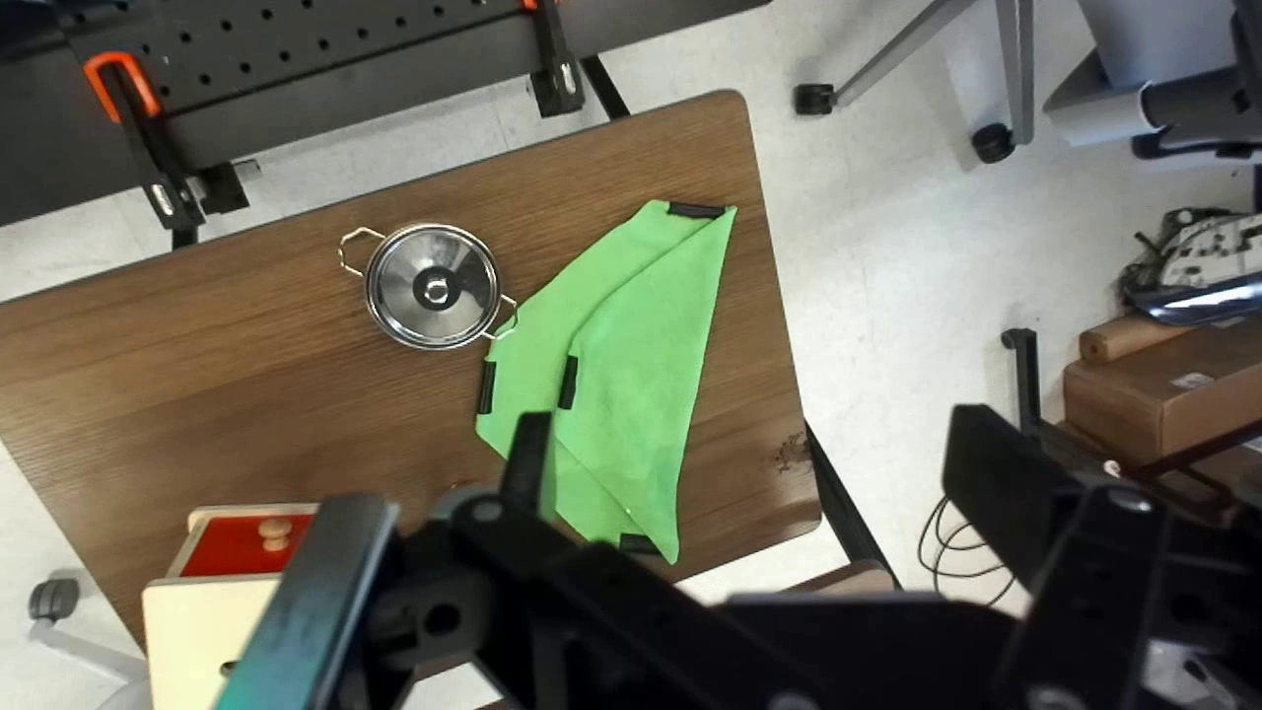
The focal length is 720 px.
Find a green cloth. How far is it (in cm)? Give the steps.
Position in the image: (619, 314)
Opposite edges: (490, 349), (698, 384)
Span in the image = √((698 − 490)² + (384 − 349)²) = 211 px
Actual span ≈ 18.2 cm
Distance = focal length × actual span ÷ span in the image = 720 × 18.2 ÷ 211 = 62.1 cm
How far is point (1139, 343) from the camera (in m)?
1.490
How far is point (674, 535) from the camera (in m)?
0.667
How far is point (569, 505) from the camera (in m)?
0.665
